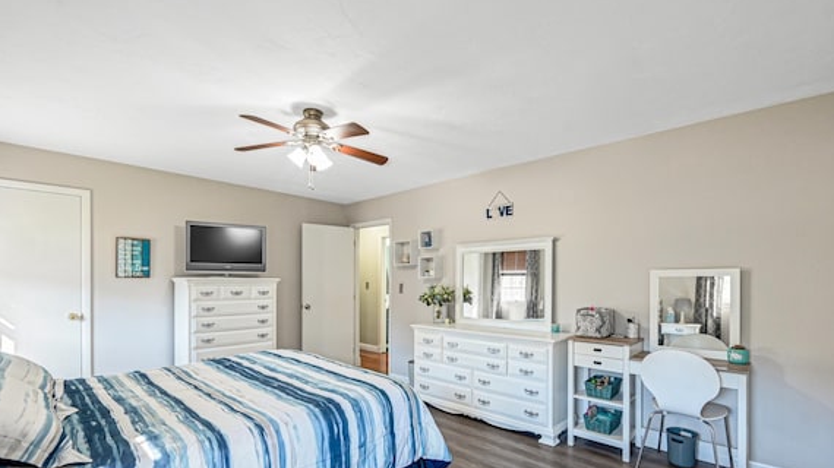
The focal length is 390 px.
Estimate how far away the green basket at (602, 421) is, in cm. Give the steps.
Endpoints: (583, 416), (620, 424)
Physical size ≈ 30.2 cm
Size in pixels = √((620 − 583)² + (424 − 416)²) = 38 px
Depth = focal length × physical size ÷ size in pixels = 390 × 30.2 ÷ 38 = 309.9 cm
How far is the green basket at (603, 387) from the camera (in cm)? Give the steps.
Endpoints: (584, 384), (620, 389)
Physical size ≈ 29.0 cm
Size in pixels = √((620 − 584)² + (389 − 384)²) = 36 px
Depth = focal length × physical size ÷ size in pixels = 390 × 29.0 ÷ 36 = 314.2 cm
